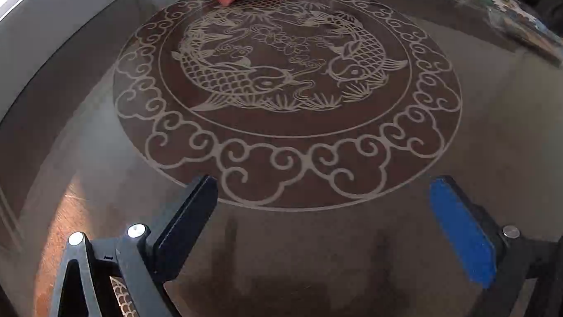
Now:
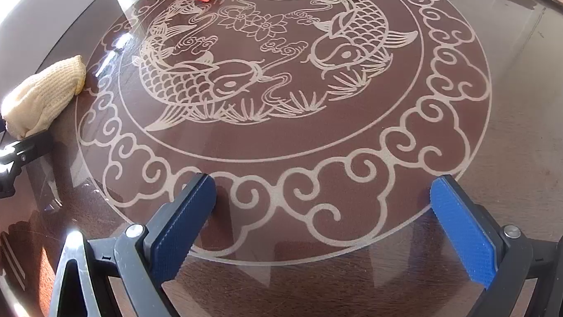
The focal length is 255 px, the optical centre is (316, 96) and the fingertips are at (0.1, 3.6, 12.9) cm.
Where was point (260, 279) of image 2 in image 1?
[294, 221]
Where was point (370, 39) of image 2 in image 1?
[372, 62]
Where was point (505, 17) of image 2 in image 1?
[481, 54]
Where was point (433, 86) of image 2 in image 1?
[418, 99]
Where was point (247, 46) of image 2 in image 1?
[277, 57]
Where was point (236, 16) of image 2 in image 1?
[266, 34]
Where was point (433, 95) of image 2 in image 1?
[417, 105]
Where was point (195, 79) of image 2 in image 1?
[236, 76]
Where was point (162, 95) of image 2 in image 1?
[206, 85]
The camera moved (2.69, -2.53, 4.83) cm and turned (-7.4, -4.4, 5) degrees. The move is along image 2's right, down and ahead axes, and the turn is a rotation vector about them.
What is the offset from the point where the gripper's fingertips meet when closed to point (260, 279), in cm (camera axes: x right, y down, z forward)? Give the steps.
In image 1: (294, 221)
Lens distortion: too large to triangulate
Depth ≈ 8.6 cm
Right of the camera ≈ -2.4 cm
Down from the camera ≈ 7.8 cm
From the fingertips = (right, down, depth) - fingertips = (-2.4, 7.8, 8.6) - (0.1, 3.6, 12.9) = (-2.5, 4.2, -4.3) cm
Is that point where the fingertips would close? no
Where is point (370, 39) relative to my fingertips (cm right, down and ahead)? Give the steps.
In image 1: (372, 62)
Lens distortion: small
With the camera's turn undone = (372, 62) rotated by (7.4, 4.4, -5) degrees = (390, 21)
Parallax in x = 390 - 370 = 20 px
Pixels from centre = 390 - 316 = 74 px
Depth = (focal length * move right - pixels from centre * move ahead) / parallax = (255 * 2.69 - 74 * 4.83) / 20 = (685.95 - 357.42) / 20 = 328.53 / 20 = 16.4 cm
Right of the camera ≈ 3.6 cm
Down from the camera ≈ -3.8 cm
From the fingertips = (right, down, depth) - fingertips = (3.6, -3.8, 16.4) - (0.1, 3.6, 12.9) = (3.5, -7.4, 3.5) cm
Is that point where the fingertips would close? no
